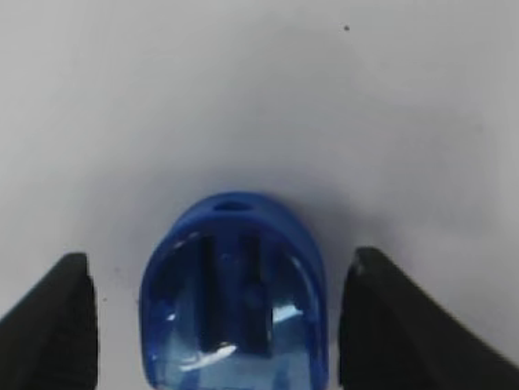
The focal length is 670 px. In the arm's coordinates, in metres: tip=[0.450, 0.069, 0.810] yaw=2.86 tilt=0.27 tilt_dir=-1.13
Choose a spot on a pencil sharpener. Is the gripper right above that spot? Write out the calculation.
Pencil sharpener: pixel (234, 301)
Spot straight below the gripper: (220, 252)
Offset right in the image ≈ 0.003 m
Offset up in the image ≈ -0.010 m
Image right, in the arm's axes = (cos(yaw), sin(yaw)) = (cos(2.86), sin(2.86)) = (-0.961, 0.278)
Image up, in the arm's axes = (-sin(yaw), cos(yaw)) = (-0.278, -0.961)
Move = offset right × image right + offset up × image up = 0.003 × (-0.961, 0.278) + (-0.010) × (-0.278, -0.961) = (0.000, 0.010) m
Target = tip + move = (0.450, 0.069) + (0.000, 0.010) = (0.450, 0.079) m
Distance to move = √(0.000² + 0.010²) = 0.010 m
Lined up (within 0.02 m)? 0.010 < 0.02, so yes
